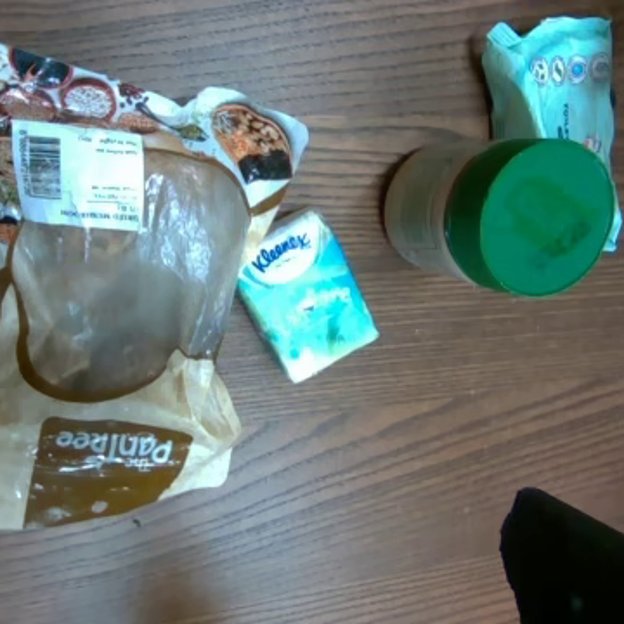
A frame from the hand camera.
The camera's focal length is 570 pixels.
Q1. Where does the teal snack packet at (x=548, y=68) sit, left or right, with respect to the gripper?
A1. right

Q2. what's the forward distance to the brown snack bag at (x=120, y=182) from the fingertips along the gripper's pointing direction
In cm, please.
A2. 14.9 centimeters

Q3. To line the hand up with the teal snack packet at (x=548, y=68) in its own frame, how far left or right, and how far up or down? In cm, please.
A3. 15.7 centimeters to the right and 6.0 centimeters up

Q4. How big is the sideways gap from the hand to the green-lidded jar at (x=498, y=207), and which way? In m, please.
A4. 0.107 meters to the right

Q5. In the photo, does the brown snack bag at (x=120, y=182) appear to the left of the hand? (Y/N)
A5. Y

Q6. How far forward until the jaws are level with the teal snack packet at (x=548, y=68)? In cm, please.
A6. 23.4 centimeters

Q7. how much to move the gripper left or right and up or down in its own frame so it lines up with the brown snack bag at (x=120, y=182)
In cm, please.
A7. 4.4 centimeters to the left and 2.1 centimeters up

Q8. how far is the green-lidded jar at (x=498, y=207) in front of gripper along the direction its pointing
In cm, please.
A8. 15.2 centimeters

